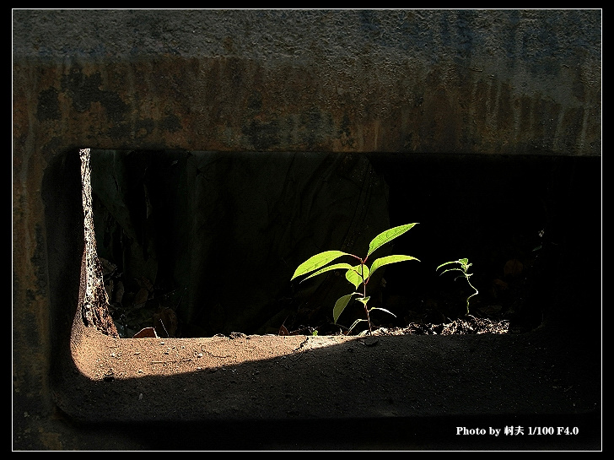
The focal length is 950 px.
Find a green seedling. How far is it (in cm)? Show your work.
Position in the image: (355, 271)
Edges: (291, 279), (414, 224)
Apparent span = sqrt((414 - 291)^2 + (279 - 224)^2) = 135 px
Actual span: about 11.3 cm
Distance = focal length * actual span / apparent span = 950 * 11.3 / 135 = 79.5 cm
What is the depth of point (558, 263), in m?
0.83
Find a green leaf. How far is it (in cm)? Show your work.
Position in the image: (317, 262)
Edges: (290, 278), (346, 252)
Apparent span = sqrt((346 - 290)^2 + (278 - 252)^2) = 62 px
Actual span: about 4.9 cm
Distance = focal length * actual span / apparent span = 950 * 4.9 / 62 = 75.1 cm
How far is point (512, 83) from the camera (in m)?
0.61
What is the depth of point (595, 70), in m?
0.61
